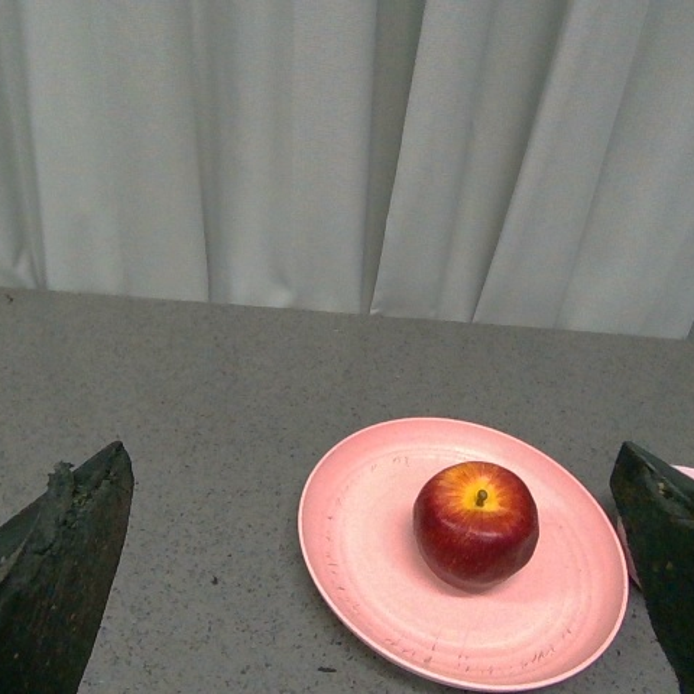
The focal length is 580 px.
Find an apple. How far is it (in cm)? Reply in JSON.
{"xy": [476, 513], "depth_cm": 36.2}
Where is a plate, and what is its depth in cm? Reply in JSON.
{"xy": [524, 635], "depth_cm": 36.7}
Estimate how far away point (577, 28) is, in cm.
52.2
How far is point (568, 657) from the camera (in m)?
0.345
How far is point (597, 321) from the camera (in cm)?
70.5
